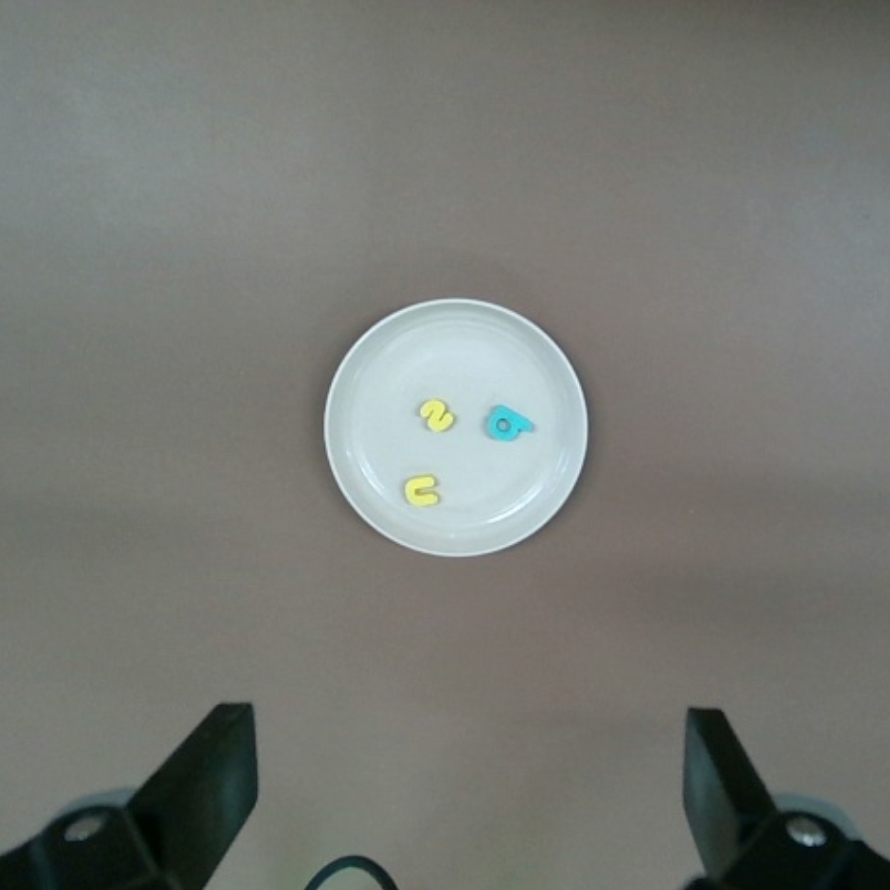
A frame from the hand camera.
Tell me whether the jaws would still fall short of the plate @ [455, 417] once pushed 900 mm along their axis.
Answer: No.
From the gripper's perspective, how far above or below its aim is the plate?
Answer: Up by 43 mm.
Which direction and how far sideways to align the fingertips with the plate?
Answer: Left by 40 mm.
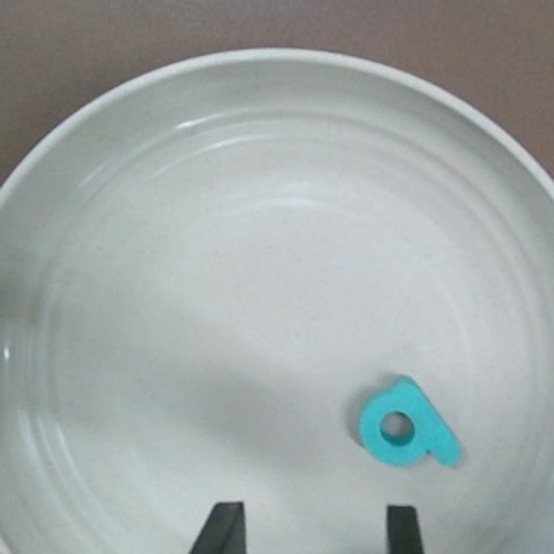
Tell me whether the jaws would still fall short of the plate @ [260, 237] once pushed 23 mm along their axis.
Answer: Yes.
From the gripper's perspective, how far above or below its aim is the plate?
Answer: Up by 76 mm.
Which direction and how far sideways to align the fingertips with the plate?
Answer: Left by 20 mm.
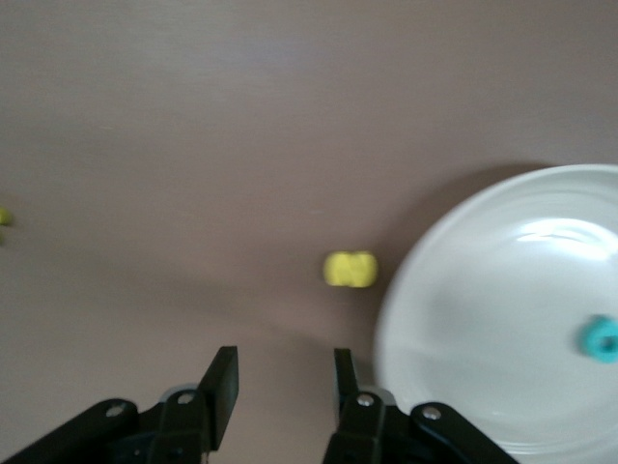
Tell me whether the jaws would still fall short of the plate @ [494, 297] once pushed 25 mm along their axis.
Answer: Yes.
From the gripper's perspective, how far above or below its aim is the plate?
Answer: Up by 16 mm.
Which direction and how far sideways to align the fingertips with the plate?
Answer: Right by 118 mm.
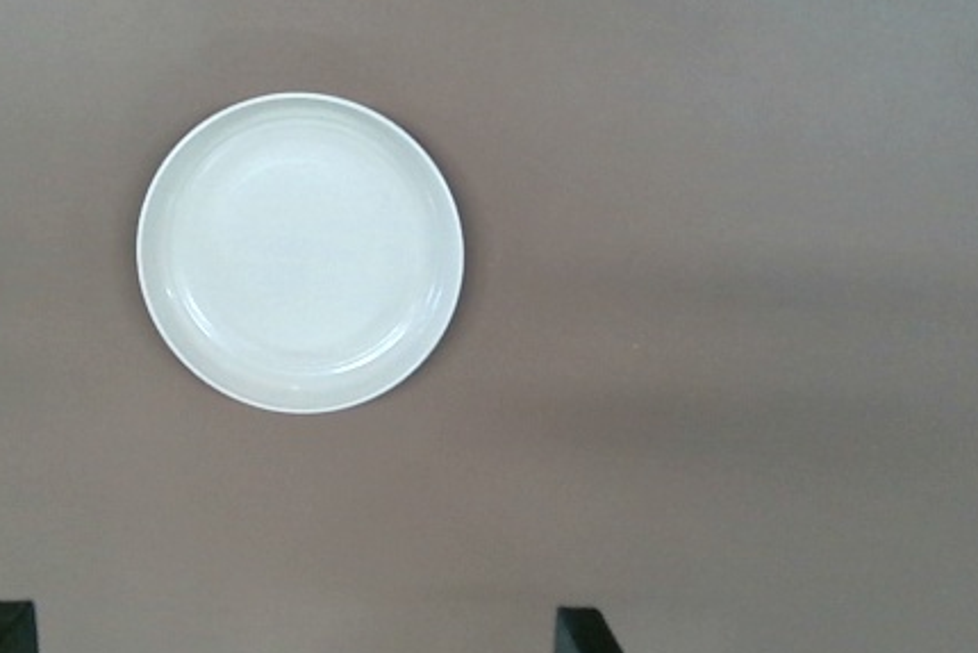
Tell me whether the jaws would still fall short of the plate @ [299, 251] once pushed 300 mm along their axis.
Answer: Yes.
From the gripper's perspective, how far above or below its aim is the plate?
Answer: Up by 48 mm.
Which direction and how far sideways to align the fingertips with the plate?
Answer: Left by 25 mm.
